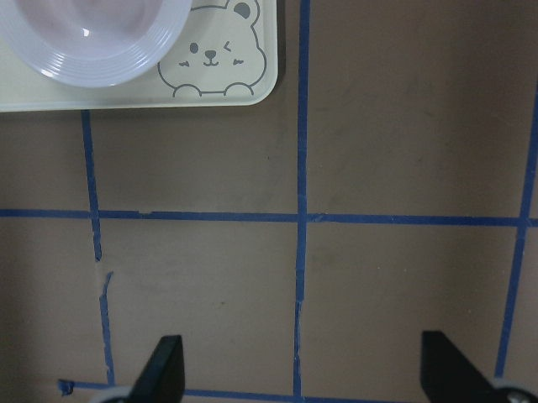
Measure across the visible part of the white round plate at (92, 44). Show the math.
Actual span ~ 17.4 cm
Edges: (7, 43), (173, 43)
Span in the image = 173 - 7 = 166 px
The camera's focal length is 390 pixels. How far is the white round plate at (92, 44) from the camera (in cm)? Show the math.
Distance from the camera = focal length * actual span / span in the image = 390 * 17.4 / 166 = 40.9 cm
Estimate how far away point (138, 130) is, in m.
0.434
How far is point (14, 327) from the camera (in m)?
0.503
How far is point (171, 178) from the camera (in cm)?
44.1
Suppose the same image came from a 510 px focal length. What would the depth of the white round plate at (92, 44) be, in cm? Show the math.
Distance from the camera = focal length * actual span / span in the image = 510 * 17.4 / 166 = 53.5 cm
